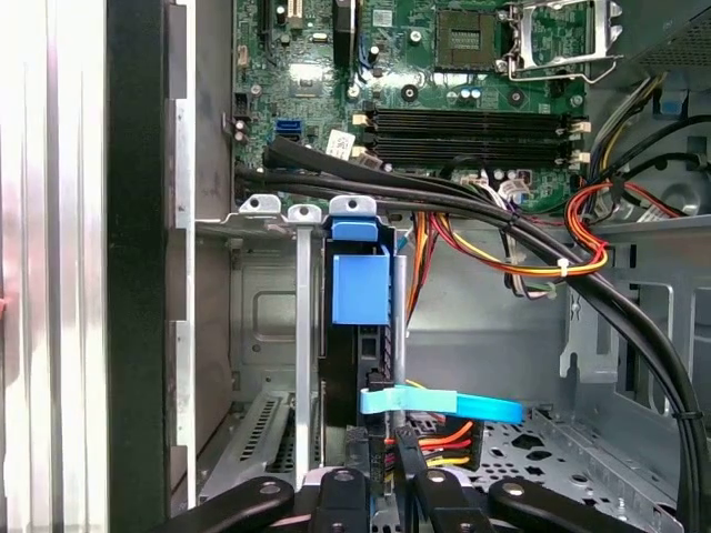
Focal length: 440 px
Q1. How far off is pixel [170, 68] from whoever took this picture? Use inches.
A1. 5.8 in

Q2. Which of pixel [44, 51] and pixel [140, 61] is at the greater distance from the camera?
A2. Pixel [44, 51]

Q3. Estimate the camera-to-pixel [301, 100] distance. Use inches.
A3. 11.7 in

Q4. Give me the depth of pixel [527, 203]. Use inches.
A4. 12.1 in

